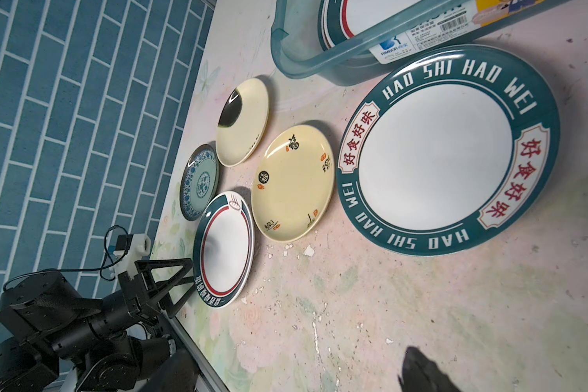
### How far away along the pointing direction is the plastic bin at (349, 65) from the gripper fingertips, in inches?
10 in

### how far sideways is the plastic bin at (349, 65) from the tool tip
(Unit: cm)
right: 6 cm

